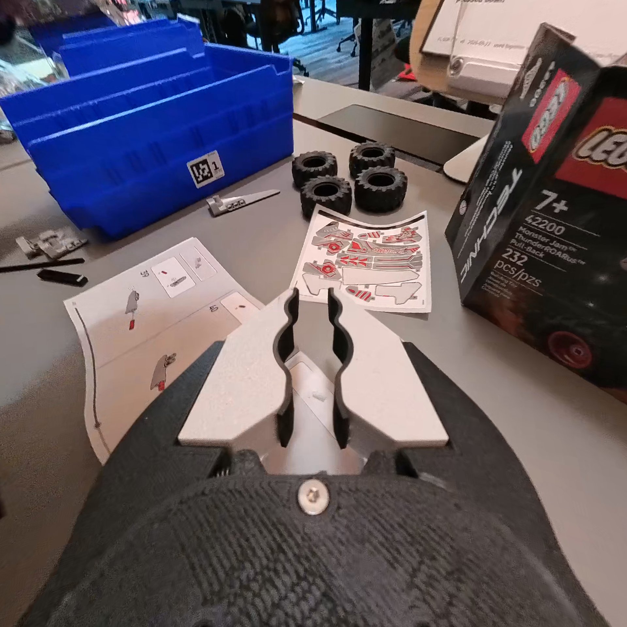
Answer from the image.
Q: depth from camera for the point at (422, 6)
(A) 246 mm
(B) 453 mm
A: (A)
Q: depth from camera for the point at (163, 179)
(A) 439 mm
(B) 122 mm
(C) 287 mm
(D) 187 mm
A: (C)
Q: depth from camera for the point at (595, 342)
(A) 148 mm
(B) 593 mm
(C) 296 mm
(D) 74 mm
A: (A)
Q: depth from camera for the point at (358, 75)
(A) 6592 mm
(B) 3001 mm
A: (B)
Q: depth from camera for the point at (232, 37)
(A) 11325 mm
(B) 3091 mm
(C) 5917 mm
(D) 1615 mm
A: (B)
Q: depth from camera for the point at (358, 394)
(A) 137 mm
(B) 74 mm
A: (B)
